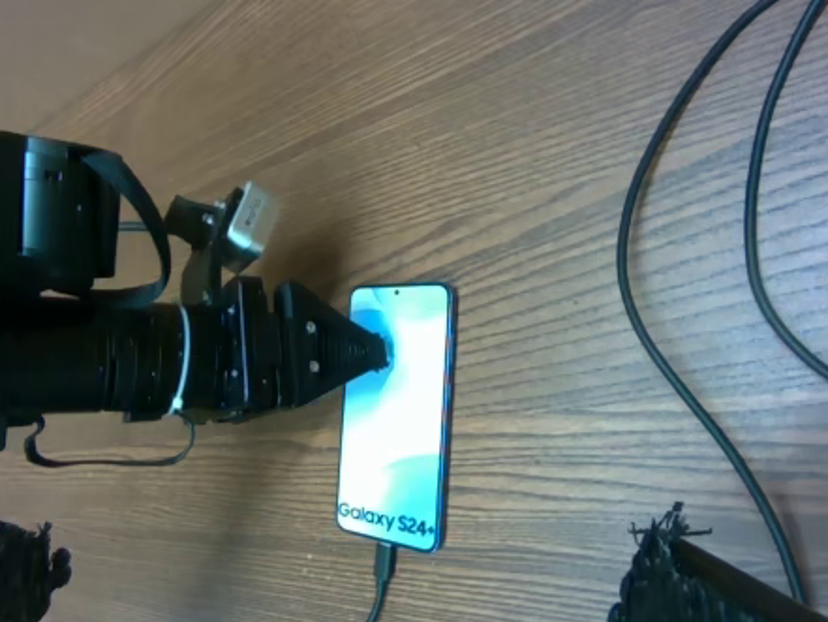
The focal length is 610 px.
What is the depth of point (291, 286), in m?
0.33
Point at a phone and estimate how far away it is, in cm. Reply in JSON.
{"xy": [393, 478], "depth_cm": 37.2}
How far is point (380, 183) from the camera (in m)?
0.41
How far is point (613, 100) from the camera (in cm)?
32.1
